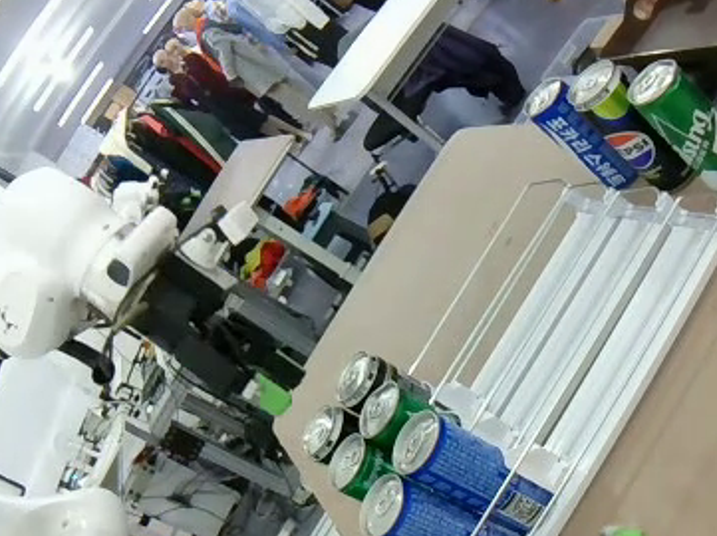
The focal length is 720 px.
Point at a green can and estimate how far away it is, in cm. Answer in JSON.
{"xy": [360, 465], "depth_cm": 58.2}
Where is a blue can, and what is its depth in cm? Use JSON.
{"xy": [551, 112], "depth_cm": 66.9}
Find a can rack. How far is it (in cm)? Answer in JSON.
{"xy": [616, 263], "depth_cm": 67.6}
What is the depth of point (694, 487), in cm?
49.6
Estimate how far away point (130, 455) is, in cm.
292.4
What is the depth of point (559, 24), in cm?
335.4
